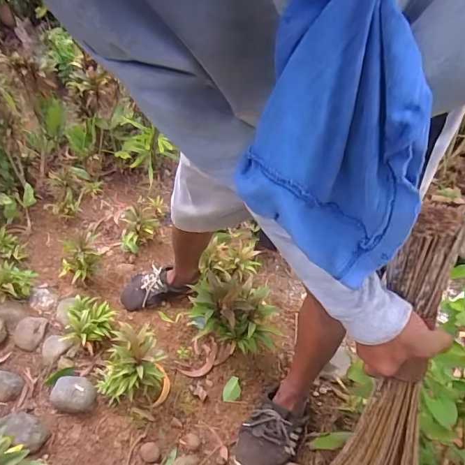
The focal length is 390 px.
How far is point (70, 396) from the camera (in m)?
0.911
